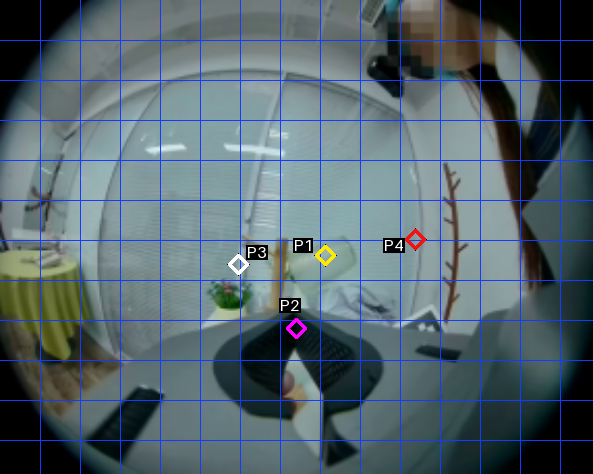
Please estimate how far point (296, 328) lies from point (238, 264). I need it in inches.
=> 22.4 inches
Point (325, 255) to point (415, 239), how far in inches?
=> 36.7 inches
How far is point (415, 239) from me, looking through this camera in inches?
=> 29.9 inches
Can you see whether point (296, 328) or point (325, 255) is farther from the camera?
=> point (325, 255)
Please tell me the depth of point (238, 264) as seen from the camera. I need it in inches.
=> 22.9 inches
